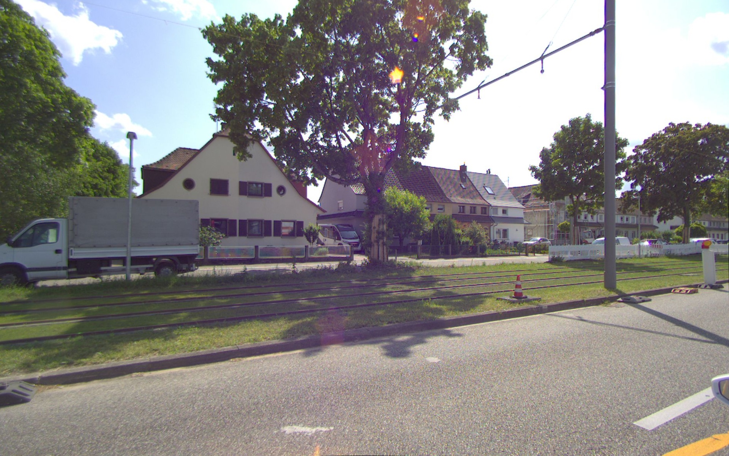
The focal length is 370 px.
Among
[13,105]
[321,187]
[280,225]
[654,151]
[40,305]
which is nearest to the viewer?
[40,305]

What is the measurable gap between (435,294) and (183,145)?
88.8ft

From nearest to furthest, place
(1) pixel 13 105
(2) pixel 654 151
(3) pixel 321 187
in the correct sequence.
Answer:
(1) pixel 13 105 → (2) pixel 654 151 → (3) pixel 321 187

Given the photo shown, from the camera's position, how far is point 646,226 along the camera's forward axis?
68915 mm

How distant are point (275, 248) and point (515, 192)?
44.7m

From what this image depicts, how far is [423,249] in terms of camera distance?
3587 cm

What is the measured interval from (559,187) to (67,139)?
26.3m

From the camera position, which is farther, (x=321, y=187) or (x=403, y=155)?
(x=321, y=187)

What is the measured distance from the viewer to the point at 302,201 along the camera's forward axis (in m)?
30.4

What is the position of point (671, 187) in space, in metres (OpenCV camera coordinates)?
(27.11, -3.70, 33.29)

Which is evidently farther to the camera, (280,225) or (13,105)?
(280,225)

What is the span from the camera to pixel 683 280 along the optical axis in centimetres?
1213

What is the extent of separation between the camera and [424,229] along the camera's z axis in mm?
35028

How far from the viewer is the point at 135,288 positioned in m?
10.6

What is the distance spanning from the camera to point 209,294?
31.6 feet

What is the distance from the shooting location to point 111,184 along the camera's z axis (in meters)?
38.9

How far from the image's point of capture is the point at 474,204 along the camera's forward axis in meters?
46.3

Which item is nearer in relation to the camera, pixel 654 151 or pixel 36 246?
pixel 36 246

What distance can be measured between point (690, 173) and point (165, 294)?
46.6m

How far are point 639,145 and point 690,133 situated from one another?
4799 mm

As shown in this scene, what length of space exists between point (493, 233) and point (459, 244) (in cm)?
1616

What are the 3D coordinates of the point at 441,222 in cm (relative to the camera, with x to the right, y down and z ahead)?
(662, -73, 3355)

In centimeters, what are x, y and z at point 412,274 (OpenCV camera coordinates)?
(176, 165, 1467)
